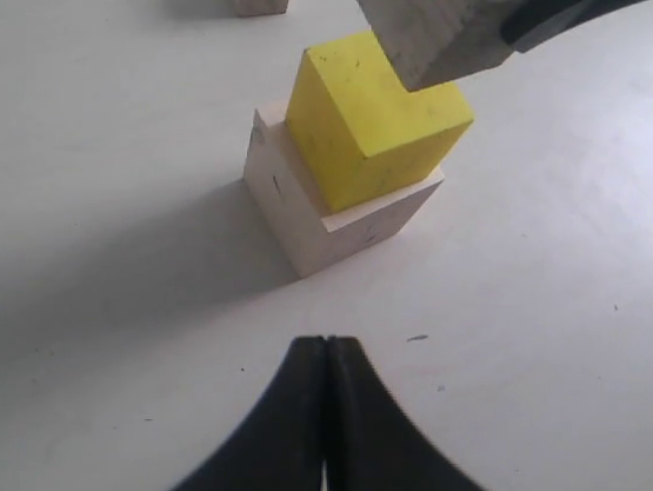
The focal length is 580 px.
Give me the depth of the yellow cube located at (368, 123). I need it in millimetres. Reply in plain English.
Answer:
The depth is 250 mm.
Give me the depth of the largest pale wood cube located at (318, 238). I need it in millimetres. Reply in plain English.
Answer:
The depth is 307 mm.
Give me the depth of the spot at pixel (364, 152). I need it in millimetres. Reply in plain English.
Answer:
The depth is 244 mm.
